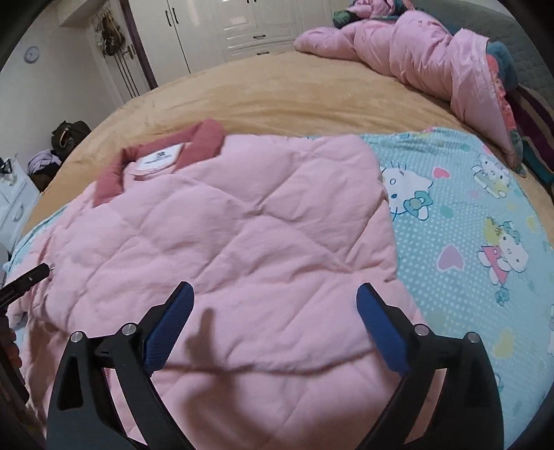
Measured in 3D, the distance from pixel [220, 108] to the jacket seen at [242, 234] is 42 cm.
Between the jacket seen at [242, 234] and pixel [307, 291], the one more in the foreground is pixel [307, 291].
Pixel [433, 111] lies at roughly 34 cm from the camera.
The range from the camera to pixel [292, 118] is 34 cm.
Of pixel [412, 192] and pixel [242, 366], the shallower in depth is pixel [242, 366].
